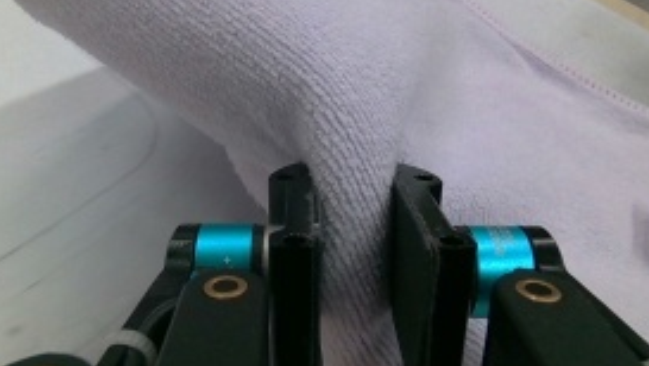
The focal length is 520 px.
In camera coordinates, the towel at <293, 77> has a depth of 3.7 inches.
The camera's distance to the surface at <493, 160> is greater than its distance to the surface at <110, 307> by 3.0 inches.
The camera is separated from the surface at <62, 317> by 4.8 inches.
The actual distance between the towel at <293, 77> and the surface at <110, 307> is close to 3.0 inches.
